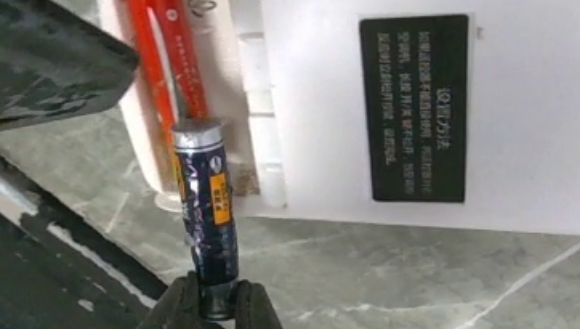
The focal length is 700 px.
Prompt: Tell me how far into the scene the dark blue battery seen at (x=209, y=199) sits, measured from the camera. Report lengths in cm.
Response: 13.4

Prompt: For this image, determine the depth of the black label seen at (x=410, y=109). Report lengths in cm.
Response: 12.2

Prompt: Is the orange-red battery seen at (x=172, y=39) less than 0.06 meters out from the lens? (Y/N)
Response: N

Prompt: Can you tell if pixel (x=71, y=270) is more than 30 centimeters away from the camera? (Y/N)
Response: N

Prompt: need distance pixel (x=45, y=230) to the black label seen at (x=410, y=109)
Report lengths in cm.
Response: 11.2

